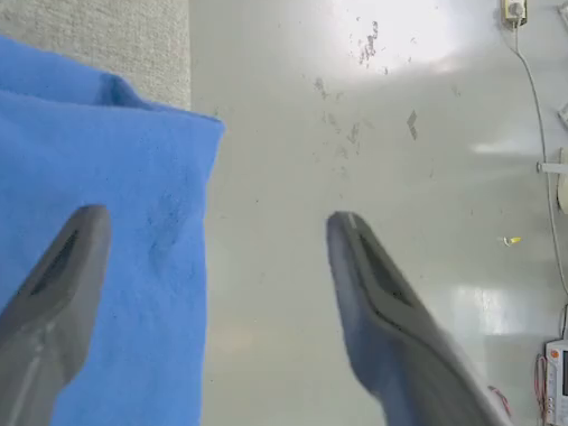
- Which has the lower depth value, the pale glossy floor seen at [376, 52] or the point at [505, 251]?
- The pale glossy floor seen at [376, 52].
- Which is nearest the camera out of the point at [543, 267] and the point at [410, 232]?
- The point at [410, 232].
- How far is the point at [509, 90] from where the picture was taken? No need to be exact. Don't use digits.
- Six feet.
- I'd like to know which is nearer the camera: the point at [441, 233] or the point at [483, 233].
- The point at [441, 233].
- Range to the point at [318, 342]? No need to be exact. Don't use digits.
- Three feet.
- How far from the pale glossy floor seen at [376, 52] is the point at [505, 251]? No need to be exact. Don't use digits.
- Three feet.
- Estimate the distance that separates the point at [441, 233] and the point at [543, 267]. No need to be exact. Don't use digits.
- Three feet.
